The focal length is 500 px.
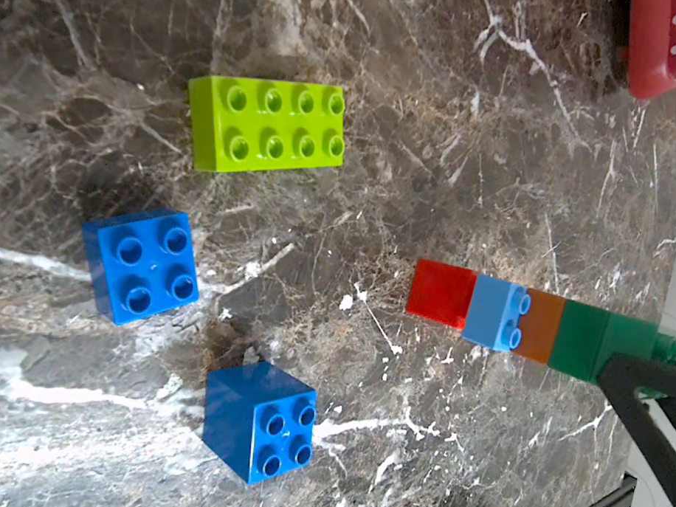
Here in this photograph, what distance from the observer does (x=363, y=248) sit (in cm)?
27.0

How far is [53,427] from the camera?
0.173m

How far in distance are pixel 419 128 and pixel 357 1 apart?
2.90 inches

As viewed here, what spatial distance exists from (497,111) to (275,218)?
0.618ft

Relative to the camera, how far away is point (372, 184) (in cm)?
26.7

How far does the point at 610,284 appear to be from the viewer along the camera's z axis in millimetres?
535

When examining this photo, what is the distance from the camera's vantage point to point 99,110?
0.170 meters

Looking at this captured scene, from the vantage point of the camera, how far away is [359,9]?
24.4 cm

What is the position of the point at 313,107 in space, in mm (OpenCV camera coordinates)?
(-11, -55, 204)

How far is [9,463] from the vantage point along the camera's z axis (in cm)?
16.5

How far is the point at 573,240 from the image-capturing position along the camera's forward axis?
45.5 centimetres

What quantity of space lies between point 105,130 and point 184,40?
4.4cm

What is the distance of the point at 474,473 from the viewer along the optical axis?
0.395 m

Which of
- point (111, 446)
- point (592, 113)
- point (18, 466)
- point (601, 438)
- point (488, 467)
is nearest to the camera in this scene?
point (18, 466)

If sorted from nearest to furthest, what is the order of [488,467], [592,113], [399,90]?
1. [399,90]
2. [488,467]
3. [592,113]

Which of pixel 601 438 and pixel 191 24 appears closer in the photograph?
pixel 191 24

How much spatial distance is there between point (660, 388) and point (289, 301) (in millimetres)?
161

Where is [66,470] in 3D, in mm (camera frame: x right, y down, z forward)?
(-102, 76, 178)

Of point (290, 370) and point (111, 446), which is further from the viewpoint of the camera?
point (290, 370)

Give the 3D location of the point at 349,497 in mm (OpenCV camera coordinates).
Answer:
(6, 138, 293)

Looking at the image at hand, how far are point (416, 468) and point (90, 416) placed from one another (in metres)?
0.229

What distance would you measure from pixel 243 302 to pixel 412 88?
0.477 feet

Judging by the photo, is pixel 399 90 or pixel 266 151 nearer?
pixel 266 151
